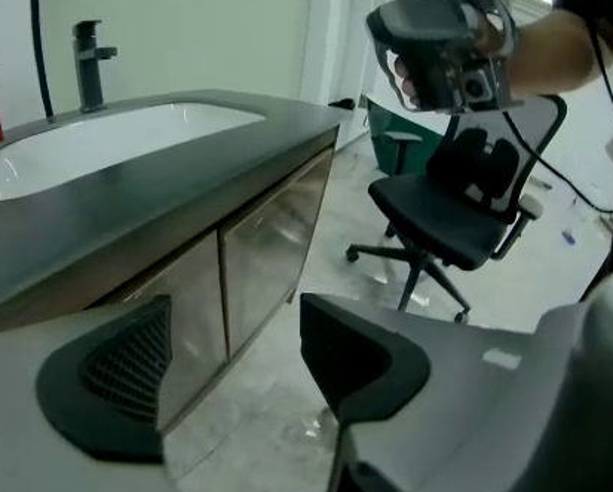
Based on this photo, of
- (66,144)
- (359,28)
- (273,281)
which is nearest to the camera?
(66,144)

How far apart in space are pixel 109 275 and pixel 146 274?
5.3 cm

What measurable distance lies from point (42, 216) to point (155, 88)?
2.505ft

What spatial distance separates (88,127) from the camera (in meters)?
0.23

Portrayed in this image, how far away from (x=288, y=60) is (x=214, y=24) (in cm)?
65.9

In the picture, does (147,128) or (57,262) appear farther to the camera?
(147,128)

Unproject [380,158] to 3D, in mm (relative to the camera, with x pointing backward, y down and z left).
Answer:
(-2504, -961, -891)

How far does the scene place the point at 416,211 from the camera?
0.86m

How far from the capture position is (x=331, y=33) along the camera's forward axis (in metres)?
1.14

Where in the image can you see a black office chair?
(463, 207)

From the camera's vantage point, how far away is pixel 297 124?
0.966 ft

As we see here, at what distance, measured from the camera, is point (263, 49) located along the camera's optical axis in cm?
87.4

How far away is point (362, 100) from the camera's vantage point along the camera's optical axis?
2.68 metres

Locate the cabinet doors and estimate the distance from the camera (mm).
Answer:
[263,253], 372 mm

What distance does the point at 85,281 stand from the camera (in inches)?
3.60

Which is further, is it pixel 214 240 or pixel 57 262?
pixel 214 240

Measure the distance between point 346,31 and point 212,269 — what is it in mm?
2590

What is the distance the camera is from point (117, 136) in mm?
276

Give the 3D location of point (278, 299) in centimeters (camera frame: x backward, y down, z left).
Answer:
(-69.4, 16.3, 8.1)

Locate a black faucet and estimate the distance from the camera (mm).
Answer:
(89, 66), 187 mm
